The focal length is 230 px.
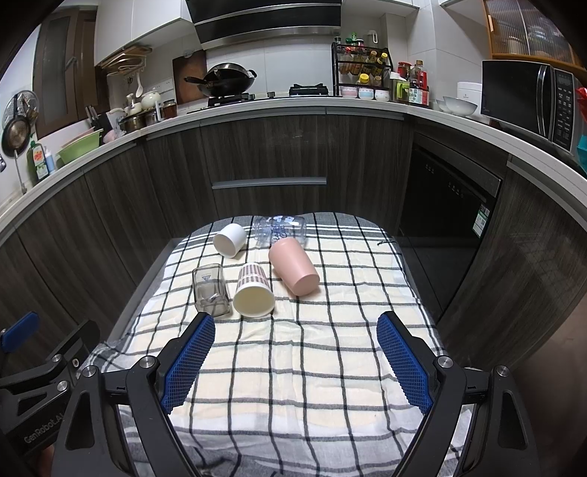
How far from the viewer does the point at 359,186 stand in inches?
42.95

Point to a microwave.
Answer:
[530,97]

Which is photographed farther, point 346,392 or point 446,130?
point 446,130

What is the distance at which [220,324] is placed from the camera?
0.39 metres

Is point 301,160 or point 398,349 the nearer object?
point 398,349

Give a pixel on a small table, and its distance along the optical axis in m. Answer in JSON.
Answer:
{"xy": [423, 305], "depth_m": 0.388}

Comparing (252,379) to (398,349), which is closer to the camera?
(398,349)

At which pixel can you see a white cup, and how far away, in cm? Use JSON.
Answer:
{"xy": [229, 239], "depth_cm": 51.3}

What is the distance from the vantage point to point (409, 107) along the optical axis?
2.613 ft

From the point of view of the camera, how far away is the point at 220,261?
53.5 cm

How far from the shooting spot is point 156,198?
1.19 metres

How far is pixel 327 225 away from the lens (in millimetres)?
639

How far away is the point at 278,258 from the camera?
453mm

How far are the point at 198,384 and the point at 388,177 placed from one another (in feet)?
3.64

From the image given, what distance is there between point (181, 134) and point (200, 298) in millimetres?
964

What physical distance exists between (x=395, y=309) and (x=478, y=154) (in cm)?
48.9

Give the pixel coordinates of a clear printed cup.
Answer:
[280,228]

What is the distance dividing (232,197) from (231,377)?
100.6cm

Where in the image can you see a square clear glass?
(210, 291)

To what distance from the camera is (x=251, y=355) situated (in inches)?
13.10

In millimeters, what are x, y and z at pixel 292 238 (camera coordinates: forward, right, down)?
(481, -2, 1)

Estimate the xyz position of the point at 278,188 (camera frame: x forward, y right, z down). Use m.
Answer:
(1.134, -0.076, -0.249)

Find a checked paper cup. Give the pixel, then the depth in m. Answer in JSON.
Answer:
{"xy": [254, 291], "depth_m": 0.375}
